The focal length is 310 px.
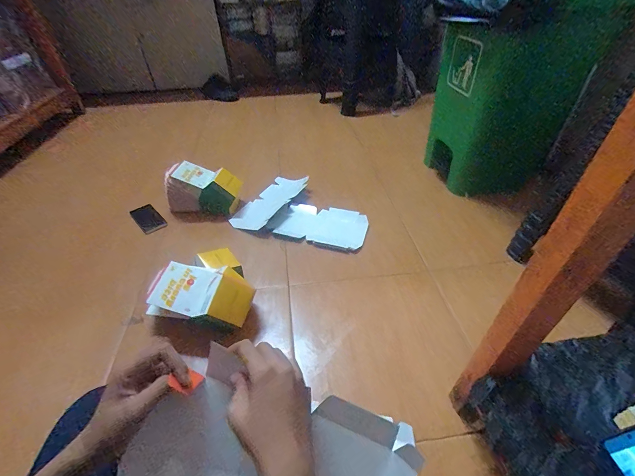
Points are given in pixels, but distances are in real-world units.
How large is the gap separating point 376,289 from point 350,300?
8.3 centimetres

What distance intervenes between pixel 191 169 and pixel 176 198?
127 millimetres

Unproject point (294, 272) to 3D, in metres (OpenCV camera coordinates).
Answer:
(-0.063, 0.097, 0.859)

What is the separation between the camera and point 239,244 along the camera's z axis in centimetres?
94.4

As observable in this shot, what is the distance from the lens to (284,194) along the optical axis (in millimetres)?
1096

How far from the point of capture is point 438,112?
115.9cm

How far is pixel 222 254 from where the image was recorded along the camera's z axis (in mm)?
855

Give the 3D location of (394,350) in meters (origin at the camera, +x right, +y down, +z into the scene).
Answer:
(0.174, 0.255, 0.701)

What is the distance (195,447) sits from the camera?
1.122ft

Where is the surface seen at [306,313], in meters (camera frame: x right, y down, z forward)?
(-0.026, 0.185, 0.755)

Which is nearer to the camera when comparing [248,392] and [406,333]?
[248,392]

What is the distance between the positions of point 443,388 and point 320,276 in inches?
15.25

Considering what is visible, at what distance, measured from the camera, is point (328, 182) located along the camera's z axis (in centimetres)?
127.5

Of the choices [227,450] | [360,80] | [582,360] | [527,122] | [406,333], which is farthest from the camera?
[360,80]

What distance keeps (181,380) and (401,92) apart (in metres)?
1.93

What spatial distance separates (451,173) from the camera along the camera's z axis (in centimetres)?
115.3

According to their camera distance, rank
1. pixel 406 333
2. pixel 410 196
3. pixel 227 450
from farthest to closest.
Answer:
pixel 410 196 → pixel 406 333 → pixel 227 450

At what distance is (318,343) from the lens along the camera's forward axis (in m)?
0.69

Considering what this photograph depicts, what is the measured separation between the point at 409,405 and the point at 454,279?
14.88 inches

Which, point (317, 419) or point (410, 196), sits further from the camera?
point (410, 196)

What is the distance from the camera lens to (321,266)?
0.87 metres

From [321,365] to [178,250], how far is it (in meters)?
0.61

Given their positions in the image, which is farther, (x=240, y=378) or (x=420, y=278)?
(x=420, y=278)
